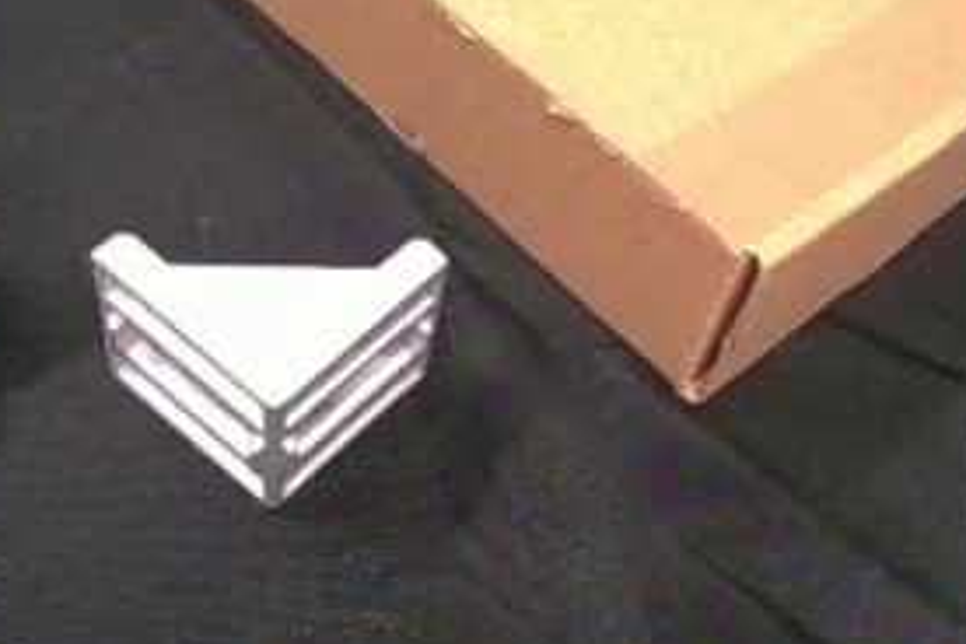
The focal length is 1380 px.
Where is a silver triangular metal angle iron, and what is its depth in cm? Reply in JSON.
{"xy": [271, 362], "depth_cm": 20.5}
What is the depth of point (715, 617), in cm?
23.1
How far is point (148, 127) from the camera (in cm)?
27.0
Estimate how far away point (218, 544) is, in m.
0.225
